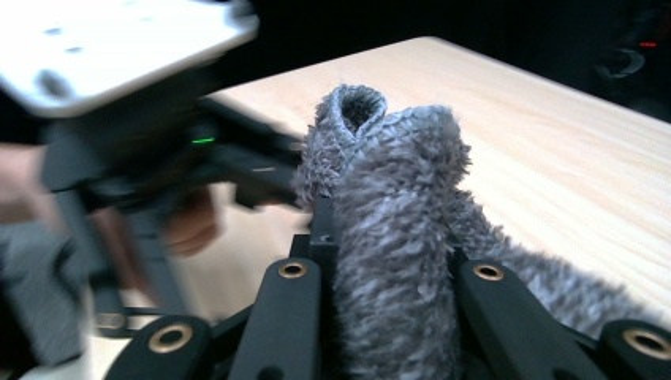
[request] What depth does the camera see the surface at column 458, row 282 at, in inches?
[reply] 2.8 inches
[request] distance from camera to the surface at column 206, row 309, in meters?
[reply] 0.241 meters
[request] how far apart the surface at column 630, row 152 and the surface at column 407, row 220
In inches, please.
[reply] 16.5 inches
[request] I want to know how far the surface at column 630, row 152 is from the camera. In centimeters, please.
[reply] 36.1 centimeters
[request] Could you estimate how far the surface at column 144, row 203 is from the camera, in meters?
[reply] 0.137 meters
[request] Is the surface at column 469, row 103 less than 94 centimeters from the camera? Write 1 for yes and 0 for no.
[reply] 1
